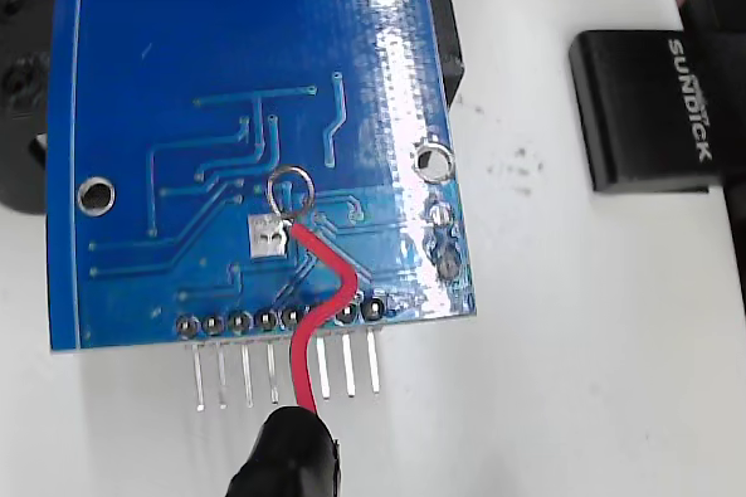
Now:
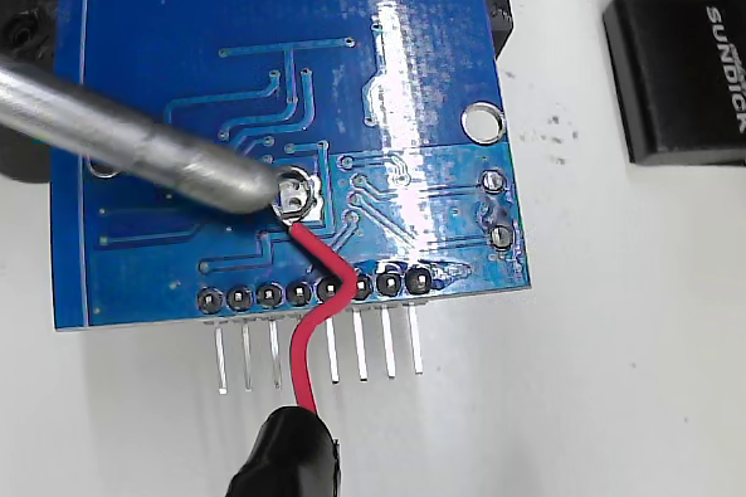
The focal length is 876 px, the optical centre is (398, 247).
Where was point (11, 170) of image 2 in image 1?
[12, 202]
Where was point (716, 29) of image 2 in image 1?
[678, 61]
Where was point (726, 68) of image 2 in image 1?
[687, 98]
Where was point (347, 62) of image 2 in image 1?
[310, 109]
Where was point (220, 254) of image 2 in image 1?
[196, 285]
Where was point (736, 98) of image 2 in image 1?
[696, 128]
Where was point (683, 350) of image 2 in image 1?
[644, 369]
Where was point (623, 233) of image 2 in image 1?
[585, 259]
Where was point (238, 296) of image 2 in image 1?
[211, 322]
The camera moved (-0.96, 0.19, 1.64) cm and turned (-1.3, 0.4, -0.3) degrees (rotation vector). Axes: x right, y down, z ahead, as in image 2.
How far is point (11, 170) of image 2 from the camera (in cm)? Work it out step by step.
In image 1: (12, 202)
Lens distortion: too large to triangulate
Estimated depth ~ 21.5 cm
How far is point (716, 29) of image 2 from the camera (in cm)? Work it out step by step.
In image 1: (678, 61)
Lens distortion: too large to triangulate
Estimated depth ~ 24.2 cm
